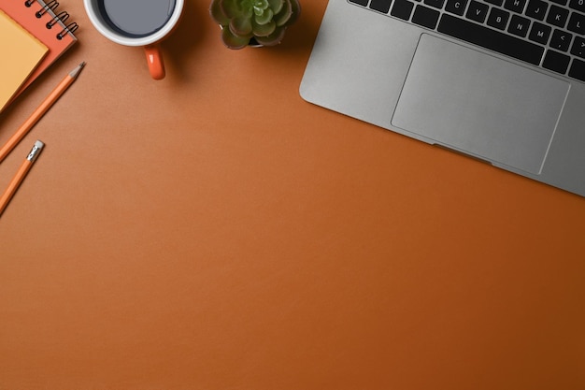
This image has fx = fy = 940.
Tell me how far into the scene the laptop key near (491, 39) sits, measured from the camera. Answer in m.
0.805 m
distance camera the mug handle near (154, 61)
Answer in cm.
77.9 cm
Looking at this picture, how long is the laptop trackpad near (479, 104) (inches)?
5.3 in
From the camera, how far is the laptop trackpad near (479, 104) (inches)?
32.1 in
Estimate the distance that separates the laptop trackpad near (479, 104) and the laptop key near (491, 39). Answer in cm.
5.6 cm
